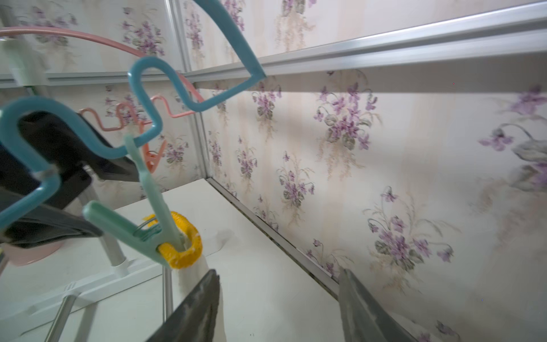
From where this photo was taken, how far away is point (378, 223)? Report lengths in cm. Answer in JSON.
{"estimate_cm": 34.2}
Point (313, 130) from point (378, 223), distance? Report lengths in cm. Answer in JSON.
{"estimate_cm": 20.2}
I'd like the distance from the camera to point (78, 305). Report lengths in cm. Answer in JSON.
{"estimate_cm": 35.5}
Less than 80 cm from the camera: is that where point (382, 241) is? Answer in JSON.
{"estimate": true}
the camera and point (313, 130) more than 50 cm apart? Answer in JSON.
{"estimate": false}
